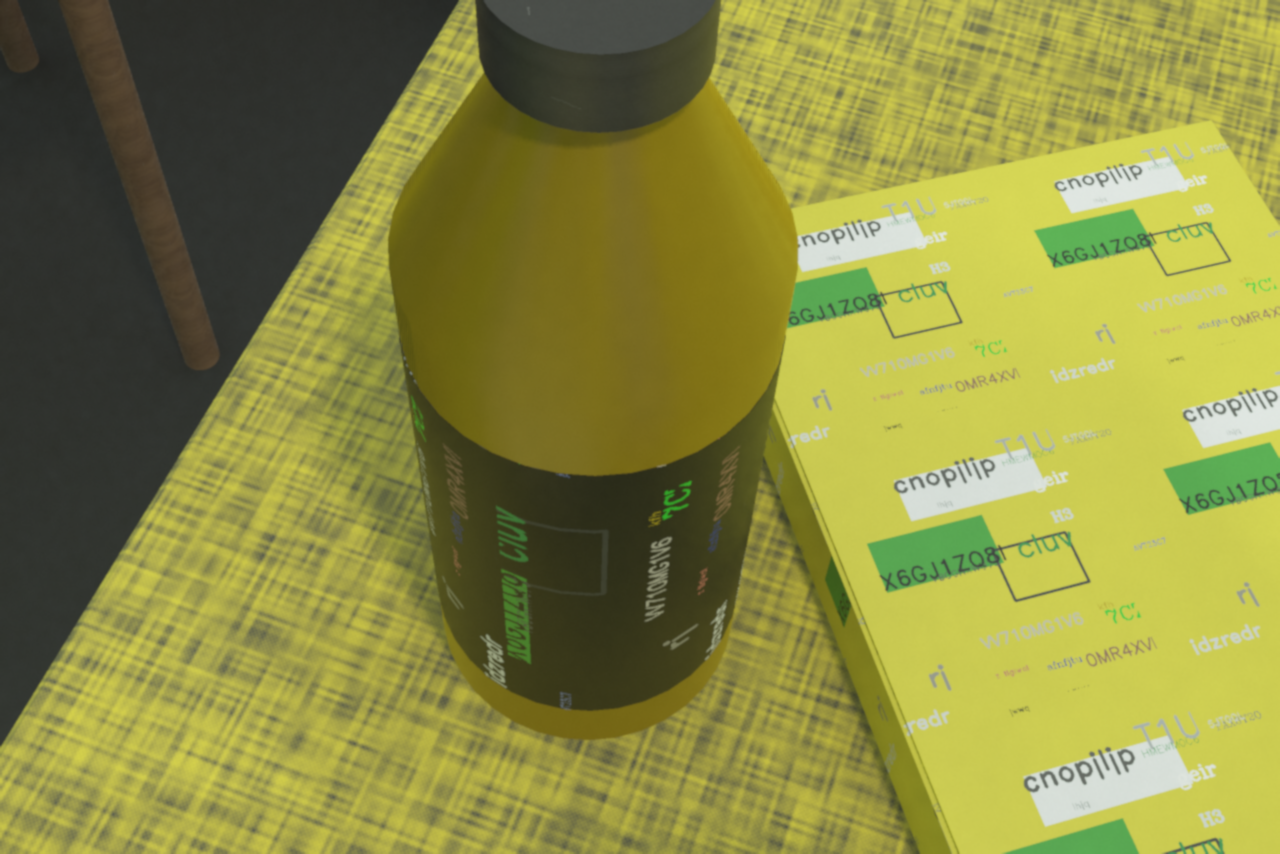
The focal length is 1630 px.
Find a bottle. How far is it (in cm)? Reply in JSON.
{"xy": [591, 358], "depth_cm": 21.8}
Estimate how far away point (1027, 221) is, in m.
0.372
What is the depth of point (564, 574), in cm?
26.3
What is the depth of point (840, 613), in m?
0.329
